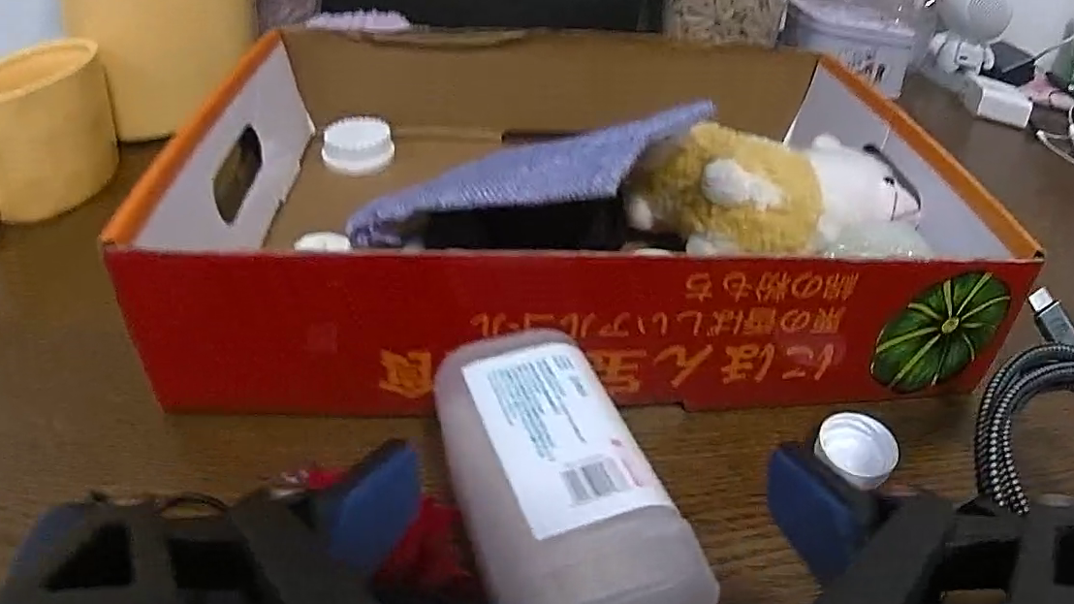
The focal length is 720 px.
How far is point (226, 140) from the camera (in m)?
0.278
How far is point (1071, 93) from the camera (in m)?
0.687
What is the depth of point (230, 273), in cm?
18.9
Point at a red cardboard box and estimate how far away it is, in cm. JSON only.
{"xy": [237, 320], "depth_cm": 20.0}
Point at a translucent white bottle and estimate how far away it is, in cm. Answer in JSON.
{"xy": [587, 556], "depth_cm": 13.2}
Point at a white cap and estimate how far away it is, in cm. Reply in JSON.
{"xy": [356, 145], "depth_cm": 36.7}
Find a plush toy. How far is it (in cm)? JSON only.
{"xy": [728, 189], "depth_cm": 27.4}
